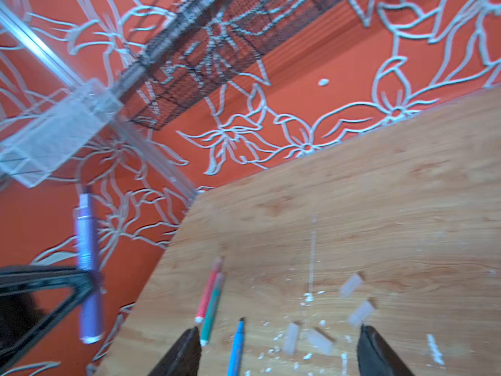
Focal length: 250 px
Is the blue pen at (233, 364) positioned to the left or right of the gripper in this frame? left
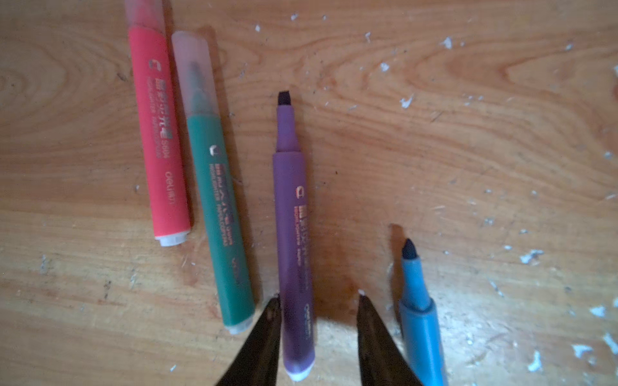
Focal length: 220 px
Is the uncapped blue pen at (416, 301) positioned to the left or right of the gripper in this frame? right
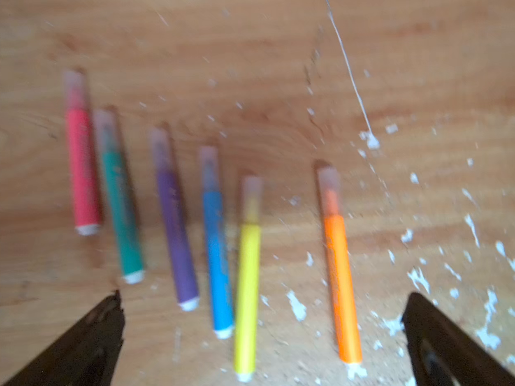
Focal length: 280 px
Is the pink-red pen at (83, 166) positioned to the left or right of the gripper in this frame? left
